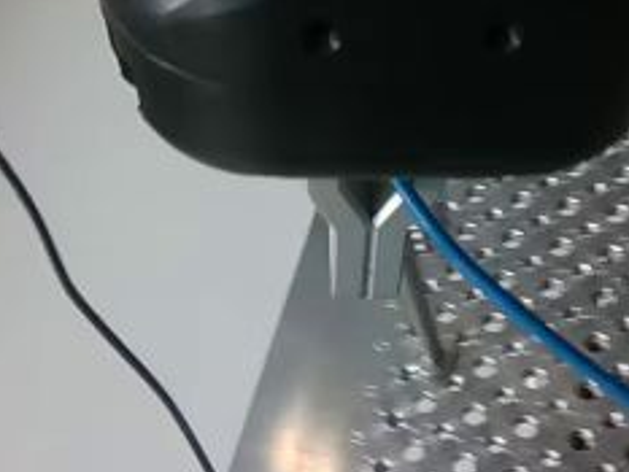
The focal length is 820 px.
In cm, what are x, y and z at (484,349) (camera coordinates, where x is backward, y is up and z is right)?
(-33.7, -4.7, 7.0)

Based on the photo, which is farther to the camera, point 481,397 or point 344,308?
point 344,308

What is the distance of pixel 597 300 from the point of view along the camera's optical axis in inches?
13.38

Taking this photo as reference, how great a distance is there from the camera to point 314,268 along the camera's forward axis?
374 mm

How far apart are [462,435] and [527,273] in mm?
75

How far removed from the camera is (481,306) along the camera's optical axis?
0.346 meters

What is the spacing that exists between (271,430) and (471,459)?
82mm

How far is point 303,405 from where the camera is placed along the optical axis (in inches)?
13.56

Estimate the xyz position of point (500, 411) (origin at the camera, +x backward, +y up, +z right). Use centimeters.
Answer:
(-32.4, -6.9, 7.3)

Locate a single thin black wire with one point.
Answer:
[39,222]

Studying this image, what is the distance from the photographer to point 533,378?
330 mm

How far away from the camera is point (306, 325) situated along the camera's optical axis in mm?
362

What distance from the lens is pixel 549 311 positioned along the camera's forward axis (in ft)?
1.110

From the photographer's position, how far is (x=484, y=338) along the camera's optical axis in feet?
1.112

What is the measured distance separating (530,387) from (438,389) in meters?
0.036

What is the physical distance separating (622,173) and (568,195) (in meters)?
0.026
